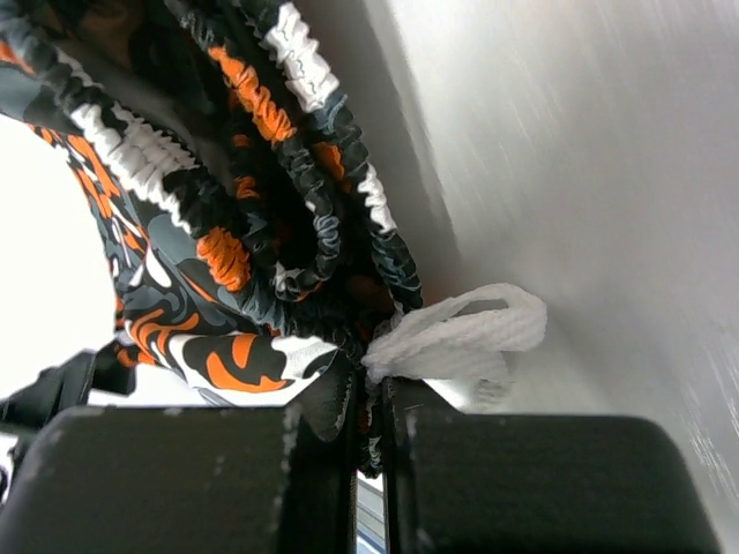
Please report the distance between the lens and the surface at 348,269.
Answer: Depth: 6 inches.
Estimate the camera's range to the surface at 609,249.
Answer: Approximately 4 inches.
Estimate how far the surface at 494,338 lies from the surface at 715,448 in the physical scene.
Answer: Roughly 2 inches.
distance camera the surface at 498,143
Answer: Around 4 inches.
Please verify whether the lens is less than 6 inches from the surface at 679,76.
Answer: Yes
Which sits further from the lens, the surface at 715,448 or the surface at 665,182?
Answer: The surface at 715,448, by depth.
